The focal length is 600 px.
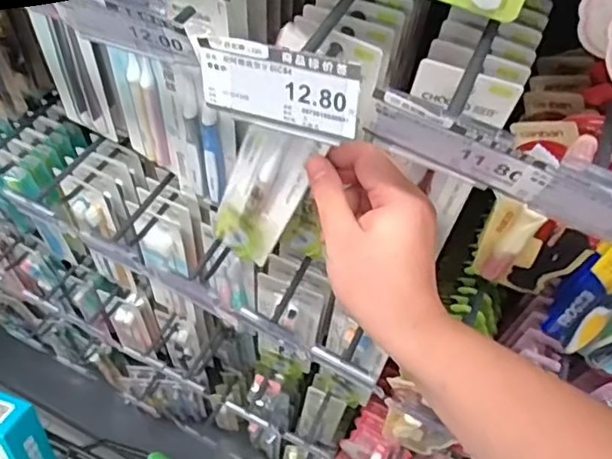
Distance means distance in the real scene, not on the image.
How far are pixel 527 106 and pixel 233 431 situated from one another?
3.091 feet

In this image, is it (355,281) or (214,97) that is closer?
(214,97)

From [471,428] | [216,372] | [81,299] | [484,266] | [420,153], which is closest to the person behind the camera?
[420,153]

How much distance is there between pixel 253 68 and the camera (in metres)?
0.30

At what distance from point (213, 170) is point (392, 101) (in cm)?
25.9

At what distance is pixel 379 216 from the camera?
0.38m

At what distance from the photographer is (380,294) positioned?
0.37 metres

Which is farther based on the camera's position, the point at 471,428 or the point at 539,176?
the point at 471,428

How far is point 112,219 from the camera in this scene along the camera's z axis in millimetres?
680

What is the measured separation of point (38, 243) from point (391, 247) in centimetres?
68.7

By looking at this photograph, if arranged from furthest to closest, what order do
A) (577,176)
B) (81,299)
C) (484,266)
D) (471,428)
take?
(81,299) → (484,266) → (471,428) → (577,176)

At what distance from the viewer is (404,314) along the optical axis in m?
0.37

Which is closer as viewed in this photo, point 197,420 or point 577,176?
point 577,176

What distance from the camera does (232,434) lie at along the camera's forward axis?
1186 millimetres

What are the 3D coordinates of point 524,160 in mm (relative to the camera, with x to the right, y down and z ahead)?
(97, -31, 269)

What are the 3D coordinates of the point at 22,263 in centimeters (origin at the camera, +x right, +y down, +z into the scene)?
(-43.9, 5.2, 90.9)

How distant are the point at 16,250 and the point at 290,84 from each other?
30.11 inches

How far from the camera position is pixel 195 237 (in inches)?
26.48

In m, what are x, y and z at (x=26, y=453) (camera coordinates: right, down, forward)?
(-0.273, 0.219, 0.574)

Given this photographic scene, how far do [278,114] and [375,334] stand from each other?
15.7 centimetres

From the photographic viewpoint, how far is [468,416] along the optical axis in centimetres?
36.1

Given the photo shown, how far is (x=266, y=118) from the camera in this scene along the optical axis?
1.034 ft

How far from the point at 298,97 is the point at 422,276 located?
143mm
